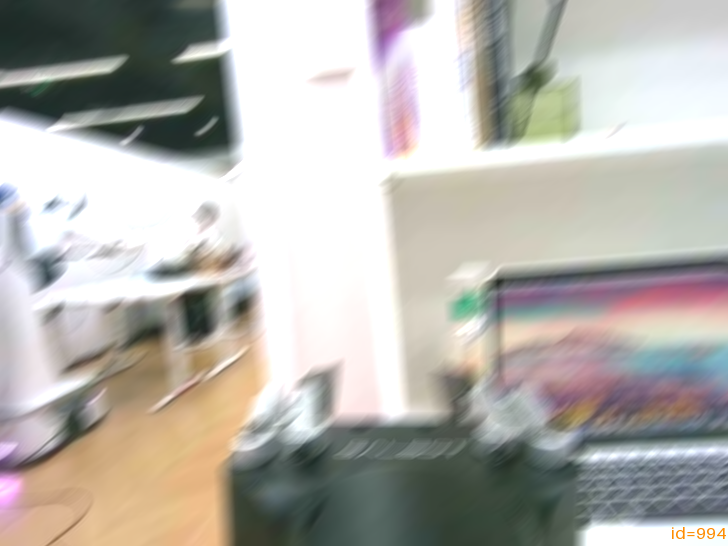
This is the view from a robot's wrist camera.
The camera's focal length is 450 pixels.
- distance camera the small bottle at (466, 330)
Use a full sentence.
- The small bottle at (466, 330) has a depth from the camera of 0.56 m.
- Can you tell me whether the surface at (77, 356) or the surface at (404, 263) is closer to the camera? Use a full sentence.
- Of the surface at (77, 356) and the surface at (404, 263), the lower depth value goes to the surface at (404, 263).
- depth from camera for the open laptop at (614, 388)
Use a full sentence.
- The distance between the lens and the open laptop at (614, 388) is 0.46 m.
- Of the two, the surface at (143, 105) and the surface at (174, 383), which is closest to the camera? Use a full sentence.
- In the depth comparison of the surface at (143, 105) and the surface at (174, 383), the closer one is the surface at (174, 383).
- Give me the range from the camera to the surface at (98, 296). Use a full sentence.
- In camera coordinates, the surface at (98, 296) has a depth of 3.10 m.
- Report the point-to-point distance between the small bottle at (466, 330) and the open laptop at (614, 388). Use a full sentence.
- The straight-line distance between the small bottle at (466, 330) and the open laptop at (614, 388) is 0.17 m.
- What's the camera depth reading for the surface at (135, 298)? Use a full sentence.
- The surface at (135, 298) appears at a camera distance of 2.95 m.
